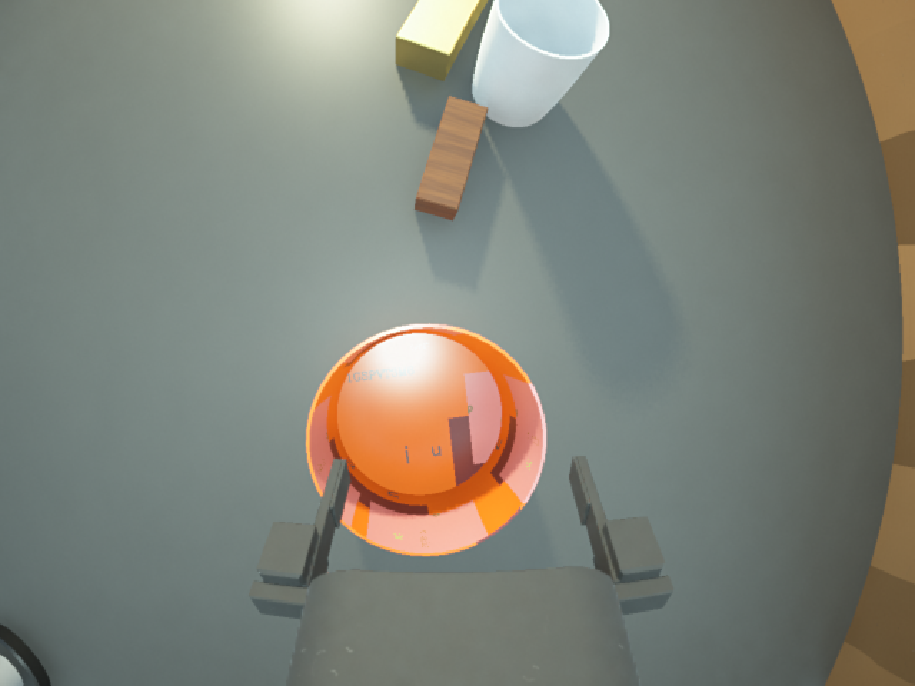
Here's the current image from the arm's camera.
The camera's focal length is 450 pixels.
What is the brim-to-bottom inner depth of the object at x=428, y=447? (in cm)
6.5

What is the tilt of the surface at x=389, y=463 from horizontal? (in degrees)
0

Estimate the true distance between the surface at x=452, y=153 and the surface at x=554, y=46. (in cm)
9.4

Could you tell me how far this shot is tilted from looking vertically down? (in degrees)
8

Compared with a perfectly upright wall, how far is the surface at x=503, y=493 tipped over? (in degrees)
2

